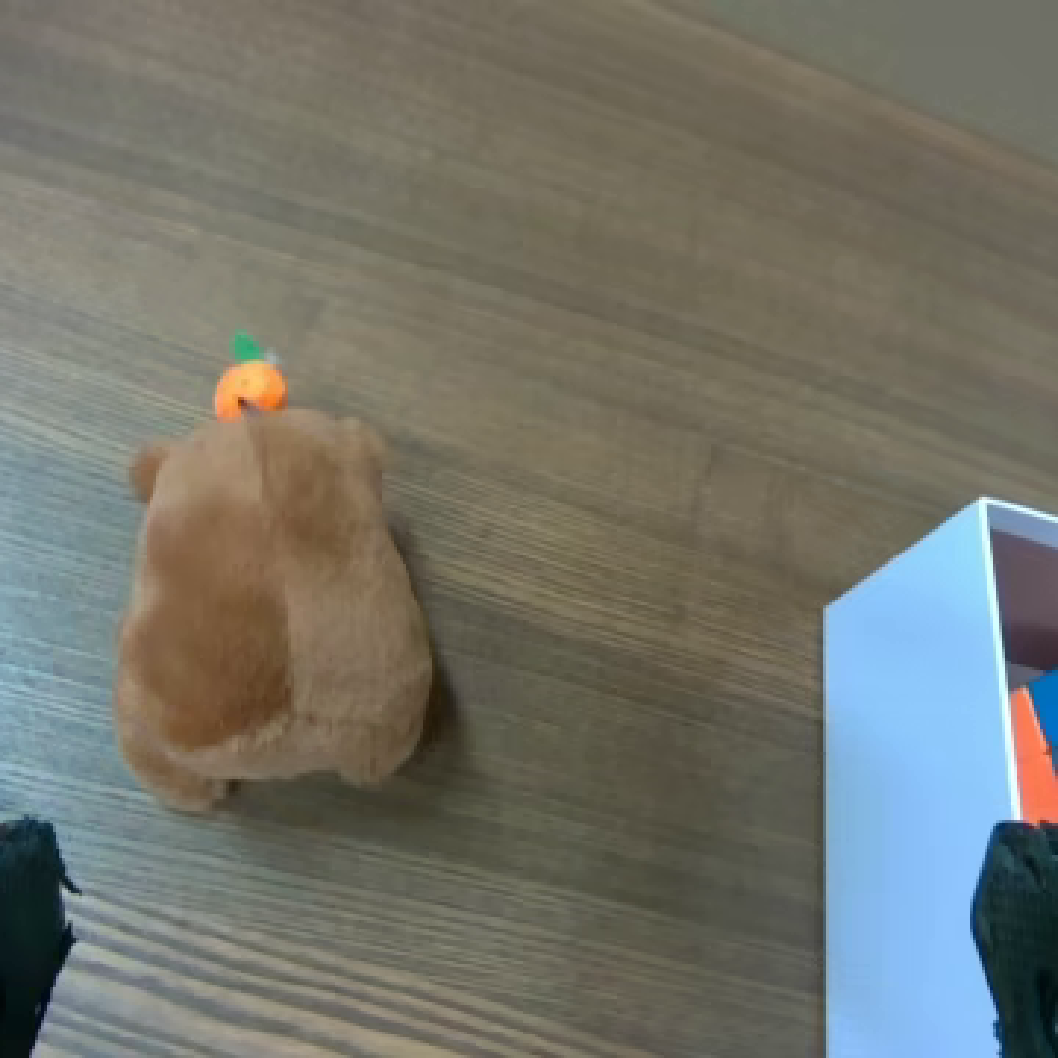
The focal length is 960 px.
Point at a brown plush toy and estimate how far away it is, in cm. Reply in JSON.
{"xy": [271, 636], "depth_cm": 21.7}
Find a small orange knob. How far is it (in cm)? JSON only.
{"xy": [251, 383], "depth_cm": 28.5}
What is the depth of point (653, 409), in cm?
38.6
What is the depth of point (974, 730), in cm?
25.8
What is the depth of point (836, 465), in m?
0.399
